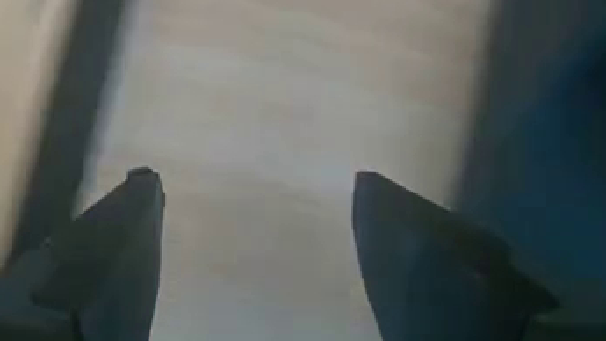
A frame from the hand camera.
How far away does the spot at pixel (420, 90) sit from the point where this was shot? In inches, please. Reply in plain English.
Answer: Roughly 11.9 in.
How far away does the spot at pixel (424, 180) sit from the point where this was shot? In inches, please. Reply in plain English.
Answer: Roughly 11.7 in.
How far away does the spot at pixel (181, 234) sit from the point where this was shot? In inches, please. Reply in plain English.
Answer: Roughly 10.9 in.
